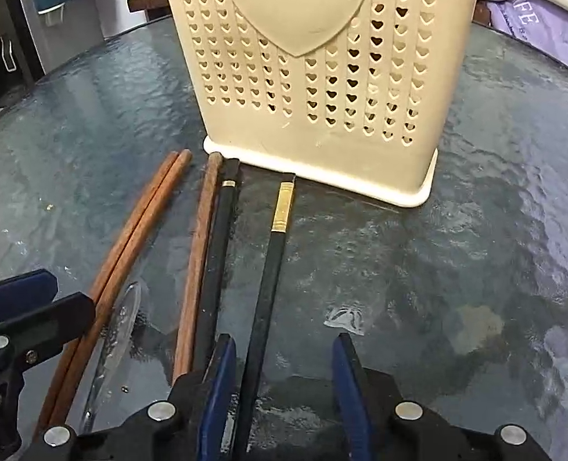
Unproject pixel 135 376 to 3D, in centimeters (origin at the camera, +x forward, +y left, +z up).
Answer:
(12.4, 5.9, -5.7)

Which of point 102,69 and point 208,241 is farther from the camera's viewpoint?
point 102,69

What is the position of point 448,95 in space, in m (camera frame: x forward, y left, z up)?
(0.128, -0.067, 0.056)

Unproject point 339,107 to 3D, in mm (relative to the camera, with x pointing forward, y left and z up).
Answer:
(151, -24, 55)

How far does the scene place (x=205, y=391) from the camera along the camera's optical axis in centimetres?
8.5

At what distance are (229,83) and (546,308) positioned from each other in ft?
0.621

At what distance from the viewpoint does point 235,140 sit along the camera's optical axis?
19.6cm

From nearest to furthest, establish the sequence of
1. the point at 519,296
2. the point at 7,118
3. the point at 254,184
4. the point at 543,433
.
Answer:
the point at 543,433 < the point at 519,296 < the point at 254,184 < the point at 7,118

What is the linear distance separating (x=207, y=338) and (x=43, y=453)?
8.4cm

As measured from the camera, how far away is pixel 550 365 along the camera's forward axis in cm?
11.5

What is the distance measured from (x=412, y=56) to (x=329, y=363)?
0.121 meters

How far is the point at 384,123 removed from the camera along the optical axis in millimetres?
147

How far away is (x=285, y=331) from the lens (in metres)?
0.136

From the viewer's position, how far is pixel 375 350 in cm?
12.9

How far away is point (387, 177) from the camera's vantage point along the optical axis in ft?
0.558

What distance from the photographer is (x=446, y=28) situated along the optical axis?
103 mm

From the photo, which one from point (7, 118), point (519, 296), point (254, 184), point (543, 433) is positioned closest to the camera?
point (543, 433)

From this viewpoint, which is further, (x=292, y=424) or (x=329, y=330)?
(x=329, y=330)

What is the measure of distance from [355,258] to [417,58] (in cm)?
8.9

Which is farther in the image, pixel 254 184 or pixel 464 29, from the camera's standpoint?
pixel 254 184

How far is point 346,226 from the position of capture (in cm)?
16.9

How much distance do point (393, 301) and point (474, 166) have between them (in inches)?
4.51

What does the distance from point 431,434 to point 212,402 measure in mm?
54
